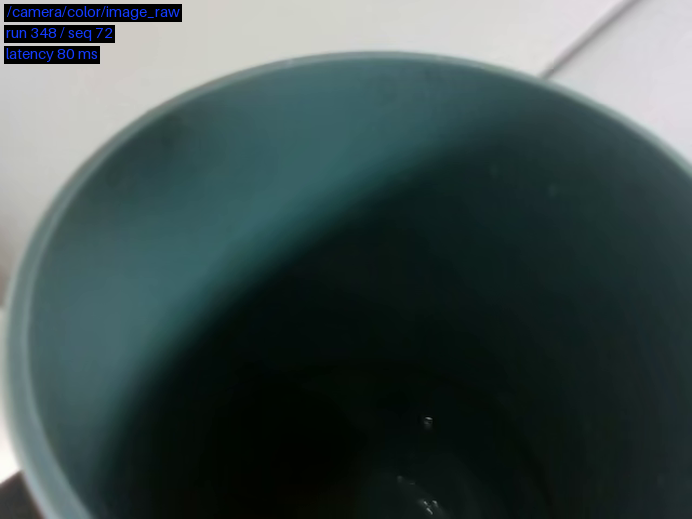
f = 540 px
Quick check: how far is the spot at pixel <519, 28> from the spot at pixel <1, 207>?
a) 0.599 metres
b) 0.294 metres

b

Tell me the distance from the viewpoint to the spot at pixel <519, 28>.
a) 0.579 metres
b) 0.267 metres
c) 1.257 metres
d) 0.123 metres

b

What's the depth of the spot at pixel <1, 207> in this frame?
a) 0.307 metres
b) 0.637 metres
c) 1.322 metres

a

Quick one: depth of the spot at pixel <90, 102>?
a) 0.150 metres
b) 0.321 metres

b

